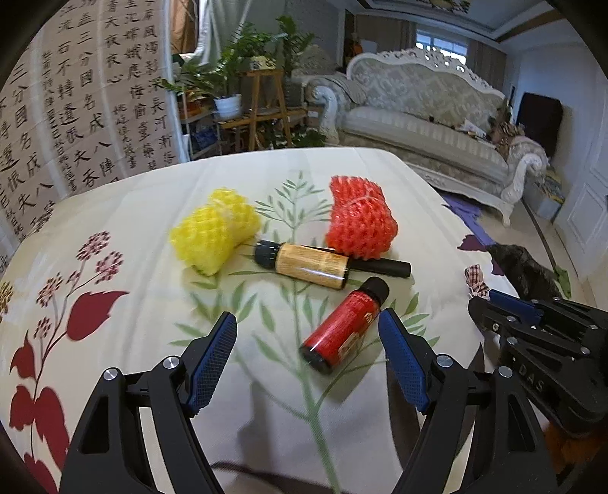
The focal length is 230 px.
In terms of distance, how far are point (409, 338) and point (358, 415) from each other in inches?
2.39

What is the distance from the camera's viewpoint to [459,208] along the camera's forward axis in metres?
1.37

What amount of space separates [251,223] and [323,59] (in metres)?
4.16

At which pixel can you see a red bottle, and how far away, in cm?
(344, 329), 12.4 cm

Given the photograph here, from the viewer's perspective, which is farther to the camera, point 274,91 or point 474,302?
point 274,91

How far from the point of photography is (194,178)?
0.975ft

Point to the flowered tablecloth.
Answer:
[152,228]

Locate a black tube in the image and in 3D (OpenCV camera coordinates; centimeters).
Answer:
[384, 266], at (6.1, 0.9, 17.6)

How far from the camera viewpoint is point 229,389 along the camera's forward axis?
116 millimetres

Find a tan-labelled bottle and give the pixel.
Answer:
[308,264]

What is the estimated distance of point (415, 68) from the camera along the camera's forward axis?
1.43 m

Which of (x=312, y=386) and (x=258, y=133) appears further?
(x=258, y=133)

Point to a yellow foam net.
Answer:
(215, 232)

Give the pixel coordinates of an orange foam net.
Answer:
(359, 217)

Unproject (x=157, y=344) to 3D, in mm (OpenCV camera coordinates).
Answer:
(-105, 62, 130)

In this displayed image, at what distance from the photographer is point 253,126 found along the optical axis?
3.769ft

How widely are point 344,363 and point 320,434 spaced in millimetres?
47

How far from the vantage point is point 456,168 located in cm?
130.0

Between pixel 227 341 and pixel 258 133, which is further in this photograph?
pixel 258 133

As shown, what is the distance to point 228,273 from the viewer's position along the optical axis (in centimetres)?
17.8

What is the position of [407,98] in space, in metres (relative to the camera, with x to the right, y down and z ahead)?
(0.897, -1.393, 1.586)

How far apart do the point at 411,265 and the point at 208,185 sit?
259mm

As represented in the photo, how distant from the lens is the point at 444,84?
137.8 cm
